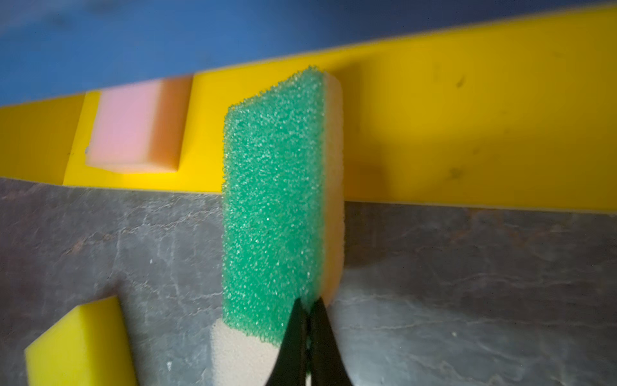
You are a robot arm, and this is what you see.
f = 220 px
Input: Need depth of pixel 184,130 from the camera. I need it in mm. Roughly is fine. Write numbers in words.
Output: One hundred ninety-four millimetres.
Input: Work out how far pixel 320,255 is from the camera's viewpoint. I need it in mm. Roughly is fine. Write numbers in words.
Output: Ninety-two millimetres.
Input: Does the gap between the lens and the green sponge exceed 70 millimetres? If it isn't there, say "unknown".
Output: Yes.
